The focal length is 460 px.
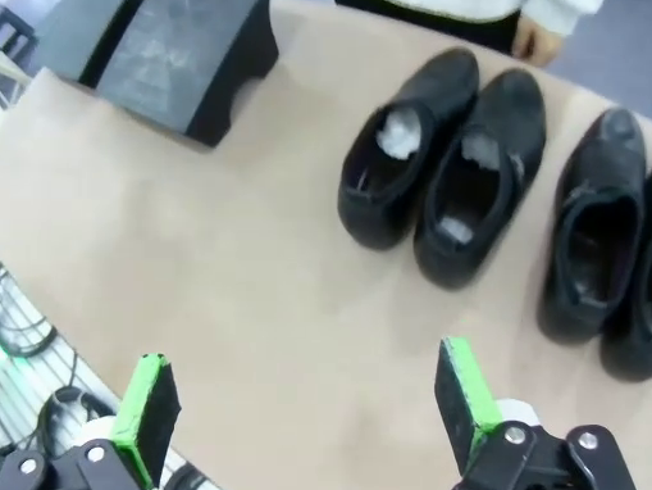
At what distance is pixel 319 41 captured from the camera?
600 mm

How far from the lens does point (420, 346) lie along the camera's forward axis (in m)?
0.431

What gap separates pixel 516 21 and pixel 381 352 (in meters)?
0.496

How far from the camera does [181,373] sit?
478mm

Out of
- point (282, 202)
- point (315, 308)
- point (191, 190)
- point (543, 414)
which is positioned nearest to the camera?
point (543, 414)

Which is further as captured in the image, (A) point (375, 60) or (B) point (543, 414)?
(A) point (375, 60)

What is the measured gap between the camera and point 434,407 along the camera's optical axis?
40.7 cm

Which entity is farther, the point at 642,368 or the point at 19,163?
the point at 19,163

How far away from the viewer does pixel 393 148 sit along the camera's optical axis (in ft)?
1.505

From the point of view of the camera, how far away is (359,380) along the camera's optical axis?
43.3 cm

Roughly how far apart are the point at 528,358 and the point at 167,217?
44.1 cm

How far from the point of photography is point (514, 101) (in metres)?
0.460

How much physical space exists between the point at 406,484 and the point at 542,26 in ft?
1.899

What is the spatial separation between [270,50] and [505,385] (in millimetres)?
490

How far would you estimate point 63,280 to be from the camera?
566mm

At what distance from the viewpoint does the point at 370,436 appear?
411 mm

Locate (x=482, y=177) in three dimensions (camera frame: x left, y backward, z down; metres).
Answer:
(-0.159, -0.452, -0.068)

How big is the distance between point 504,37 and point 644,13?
4.745ft

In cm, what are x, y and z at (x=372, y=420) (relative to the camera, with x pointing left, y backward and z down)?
(-4.5, -41.7, 16.4)

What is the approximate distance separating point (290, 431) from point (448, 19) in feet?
1.892

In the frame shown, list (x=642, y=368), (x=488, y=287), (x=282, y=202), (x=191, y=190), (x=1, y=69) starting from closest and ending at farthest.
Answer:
(x=642, y=368)
(x=488, y=287)
(x=282, y=202)
(x=191, y=190)
(x=1, y=69)

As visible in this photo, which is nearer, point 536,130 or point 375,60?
point 536,130

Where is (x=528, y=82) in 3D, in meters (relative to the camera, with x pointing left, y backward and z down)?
(-0.232, -0.473, -0.184)
